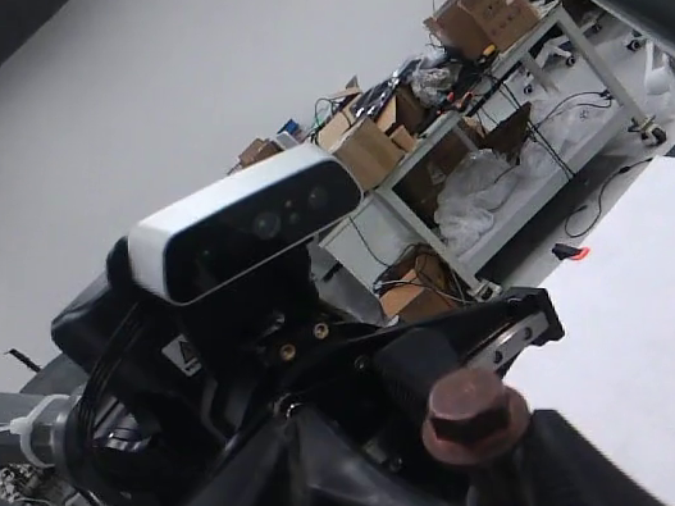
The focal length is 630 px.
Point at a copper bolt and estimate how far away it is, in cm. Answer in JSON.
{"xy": [477, 419], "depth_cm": 10.1}
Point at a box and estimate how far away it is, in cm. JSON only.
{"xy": [365, 150], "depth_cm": 208.2}
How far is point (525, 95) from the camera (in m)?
2.509
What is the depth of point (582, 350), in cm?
59.9
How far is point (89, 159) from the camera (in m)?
3.043
